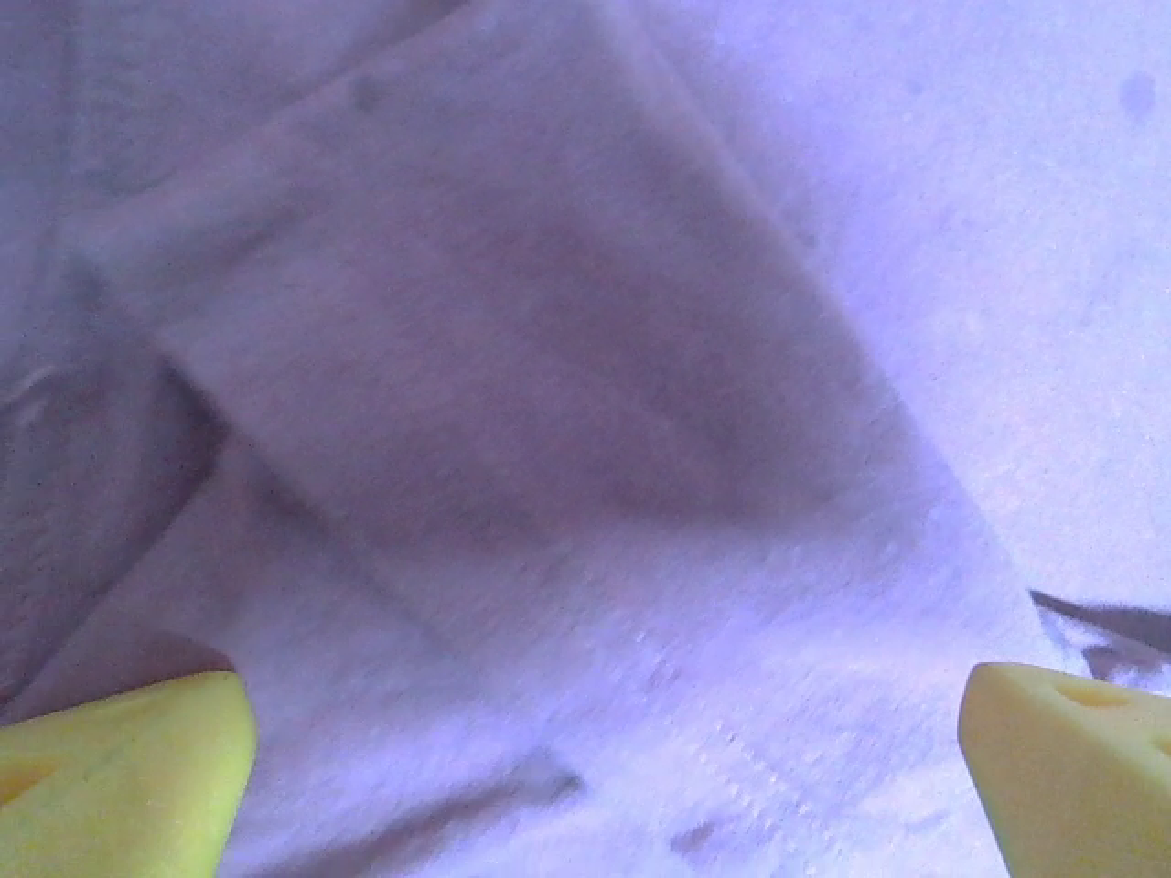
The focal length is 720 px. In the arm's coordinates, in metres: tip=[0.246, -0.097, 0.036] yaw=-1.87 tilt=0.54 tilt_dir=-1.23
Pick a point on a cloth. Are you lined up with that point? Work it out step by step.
Cloth: at (588, 567)
Going straight down, the gripper lands at: (548, 644)
Gap right in the image ≈ 0.007 m
Gap up in the image ≈ 0.011 m
Image right, in the arm's axes = (cos(yaw), sin(yaw)) = (cos(-1.87), sin(-1.87)) = (-0.295, -0.956)
Image up, in the arm's axes = (-sin(yaw), cos(yaw)) = (0.956, -0.295)
Move = gap right * image right + gap up * image up = 0.007 * (-0.295, -0.956) + 0.011 * (0.956, -0.295) = (0.008, -0.010) m
Goal = tip + move = (0.246, -0.097) + (0.008, -0.010) = (0.254, -0.107) m
Distance to move = sqrt(0.008^2 + (-0.010)^2) = 0.013 m
Lined up (within 0.02 m)? 0.013 < 0.02, so yes
